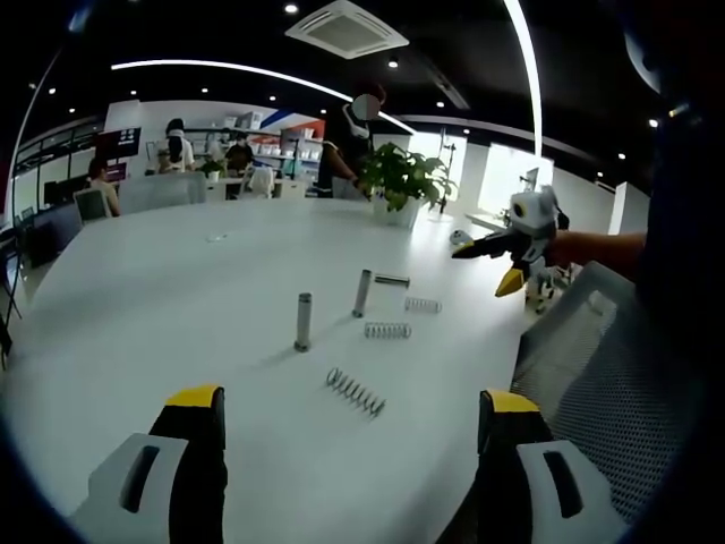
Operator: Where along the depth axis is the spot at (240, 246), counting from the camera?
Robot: Approximately 449 mm.
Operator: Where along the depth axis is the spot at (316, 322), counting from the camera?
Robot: Approximately 269 mm.
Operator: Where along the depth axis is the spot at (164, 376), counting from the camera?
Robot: Approximately 143 mm.
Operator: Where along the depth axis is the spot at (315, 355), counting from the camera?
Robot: Approximately 219 mm.
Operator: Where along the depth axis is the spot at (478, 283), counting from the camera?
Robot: Approximately 488 mm.
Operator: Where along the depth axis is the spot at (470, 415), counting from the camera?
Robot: Approximately 172 mm.
